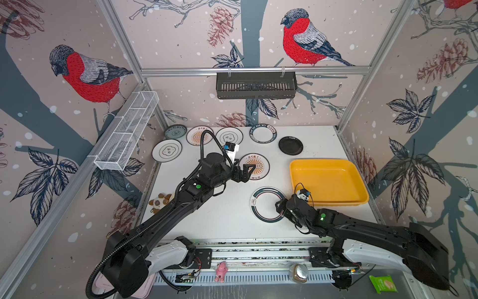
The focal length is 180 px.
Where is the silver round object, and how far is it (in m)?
(299, 272), 0.623 m
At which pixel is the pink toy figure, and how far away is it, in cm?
(221, 268), 69.5 cm
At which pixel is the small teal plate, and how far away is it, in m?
(174, 131), 1.214 m
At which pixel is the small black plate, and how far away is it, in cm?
(290, 145), 112.4 cm
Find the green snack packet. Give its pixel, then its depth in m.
(383, 283), 0.677 m
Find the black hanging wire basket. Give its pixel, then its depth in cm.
(245, 85), 107.3 cm
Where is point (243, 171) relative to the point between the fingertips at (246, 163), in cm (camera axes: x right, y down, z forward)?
-1.3, 1.9, -9.7
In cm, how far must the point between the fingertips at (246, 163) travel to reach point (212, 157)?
20.7
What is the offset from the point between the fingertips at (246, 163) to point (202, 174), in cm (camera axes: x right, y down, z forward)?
-14.7, 1.5, -17.4
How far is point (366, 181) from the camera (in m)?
1.013
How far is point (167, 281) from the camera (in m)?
0.693
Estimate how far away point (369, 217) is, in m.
0.868
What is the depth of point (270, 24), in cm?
81.4
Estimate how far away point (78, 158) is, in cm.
63.3
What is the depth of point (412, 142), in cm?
70.7
